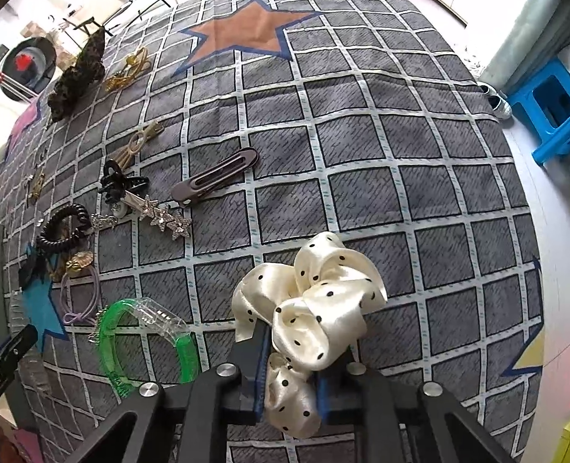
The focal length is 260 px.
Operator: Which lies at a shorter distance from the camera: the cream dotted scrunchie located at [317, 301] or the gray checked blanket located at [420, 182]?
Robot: The cream dotted scrunchie
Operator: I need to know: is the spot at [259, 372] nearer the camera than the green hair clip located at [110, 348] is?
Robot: Yes
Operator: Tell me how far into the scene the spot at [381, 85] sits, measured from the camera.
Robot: 6 inches
